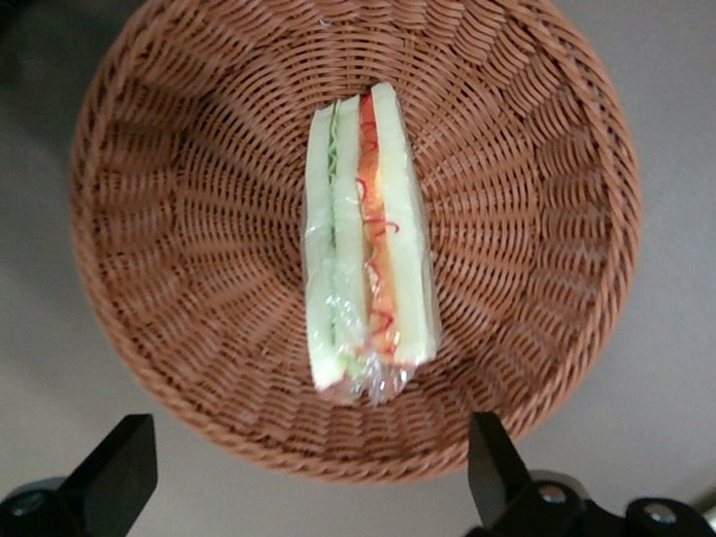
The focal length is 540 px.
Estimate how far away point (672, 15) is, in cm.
29.0
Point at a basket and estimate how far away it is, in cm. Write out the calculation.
Location: (297, 18)
Opposite edges: (71, 201), (638, 201)
Apparent size = 638 - 71 = 567 px
Real size ~ 28.7 cm
Distance from the camera = focal length * real size / apparent size = 540 * 28.7 / 567 = 27.3 cm
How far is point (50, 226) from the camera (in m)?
0.344
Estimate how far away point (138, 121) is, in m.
0.282
